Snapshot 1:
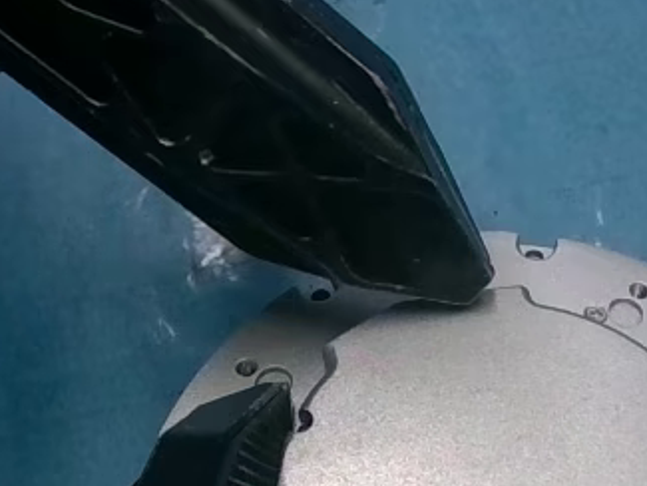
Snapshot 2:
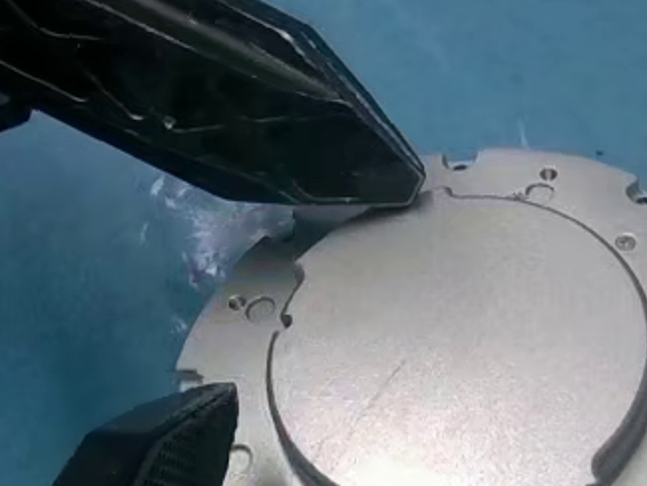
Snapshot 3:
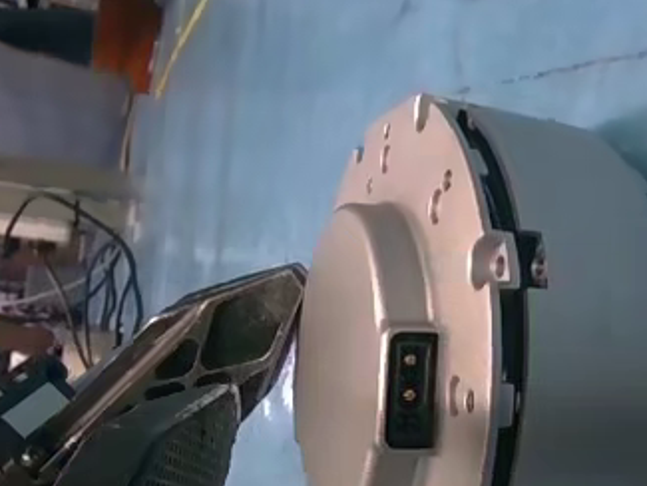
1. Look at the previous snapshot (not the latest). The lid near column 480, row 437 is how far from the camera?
9.6 centimetres
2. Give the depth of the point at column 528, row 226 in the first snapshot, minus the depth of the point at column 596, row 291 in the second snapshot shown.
5.4 centimetres
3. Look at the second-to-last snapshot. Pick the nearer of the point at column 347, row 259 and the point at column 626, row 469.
The point at column 626, row 469
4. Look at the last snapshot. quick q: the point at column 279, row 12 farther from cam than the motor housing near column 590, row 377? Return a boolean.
True
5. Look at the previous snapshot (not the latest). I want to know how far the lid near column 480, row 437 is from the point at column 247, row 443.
3.3 centimetres
